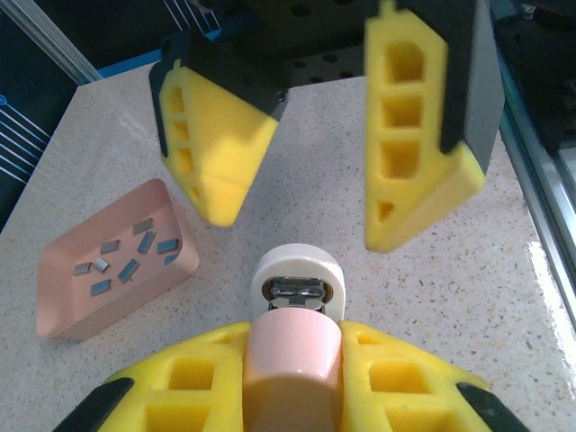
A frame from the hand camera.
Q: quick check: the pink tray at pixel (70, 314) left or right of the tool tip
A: left
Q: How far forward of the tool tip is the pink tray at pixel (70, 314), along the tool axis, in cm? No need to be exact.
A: 23
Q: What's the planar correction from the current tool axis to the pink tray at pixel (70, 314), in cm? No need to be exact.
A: 26 to the left, 21 down
